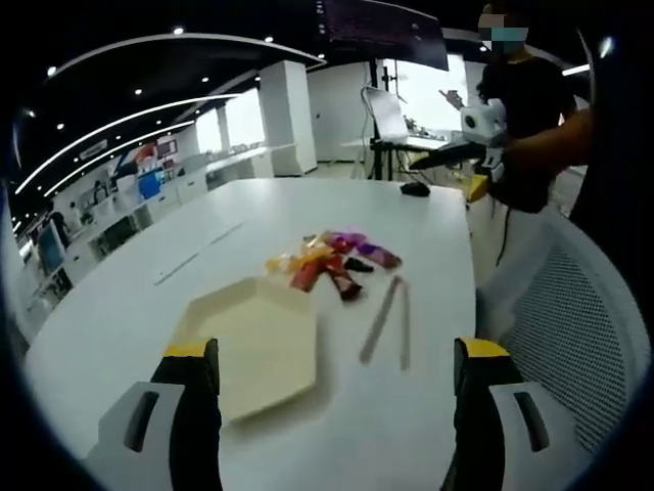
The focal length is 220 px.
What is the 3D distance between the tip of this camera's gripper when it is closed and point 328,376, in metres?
0.116

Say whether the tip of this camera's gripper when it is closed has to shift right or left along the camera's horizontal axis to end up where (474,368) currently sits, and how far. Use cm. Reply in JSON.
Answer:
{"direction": "right", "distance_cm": 6.3}

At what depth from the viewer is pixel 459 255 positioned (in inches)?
13.98

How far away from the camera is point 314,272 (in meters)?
0.346

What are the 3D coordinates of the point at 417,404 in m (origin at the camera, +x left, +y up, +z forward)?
(-0.081, -0.154, 0.159)

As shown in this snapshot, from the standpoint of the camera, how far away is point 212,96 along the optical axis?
376.6cm

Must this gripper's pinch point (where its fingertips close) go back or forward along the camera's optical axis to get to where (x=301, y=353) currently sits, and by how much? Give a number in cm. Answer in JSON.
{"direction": "forward", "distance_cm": 9.8}

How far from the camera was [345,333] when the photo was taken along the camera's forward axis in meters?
0.249

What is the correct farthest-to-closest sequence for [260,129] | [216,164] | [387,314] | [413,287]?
[260,129], [216,164], [413,287], [387,314]

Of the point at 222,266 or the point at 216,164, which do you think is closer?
the point at 222,266

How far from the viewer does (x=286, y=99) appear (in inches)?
135.56

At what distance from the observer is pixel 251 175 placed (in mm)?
2863

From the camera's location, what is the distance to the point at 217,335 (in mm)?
247

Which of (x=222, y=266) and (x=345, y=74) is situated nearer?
(x=222, y=266)

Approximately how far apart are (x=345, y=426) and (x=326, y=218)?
0.457m

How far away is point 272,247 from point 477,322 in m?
0.407

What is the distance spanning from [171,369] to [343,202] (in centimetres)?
59.9

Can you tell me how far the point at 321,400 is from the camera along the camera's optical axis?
0.178 m

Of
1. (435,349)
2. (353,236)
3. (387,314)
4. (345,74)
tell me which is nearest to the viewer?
(435,349)

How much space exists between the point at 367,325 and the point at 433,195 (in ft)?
1.714

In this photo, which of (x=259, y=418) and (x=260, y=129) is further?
(x=260, y=129)

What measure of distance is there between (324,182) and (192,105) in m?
6.007

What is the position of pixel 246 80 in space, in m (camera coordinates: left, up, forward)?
(2.187, 4.148, 3.809)

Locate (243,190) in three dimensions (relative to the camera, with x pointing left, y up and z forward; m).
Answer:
(0.421, 0.263, 0.909)

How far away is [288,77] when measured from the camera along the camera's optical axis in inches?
126.77

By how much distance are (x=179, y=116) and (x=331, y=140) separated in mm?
4491

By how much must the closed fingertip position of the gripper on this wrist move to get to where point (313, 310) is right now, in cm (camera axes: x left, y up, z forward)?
(2.4, -2.6, 13.3)
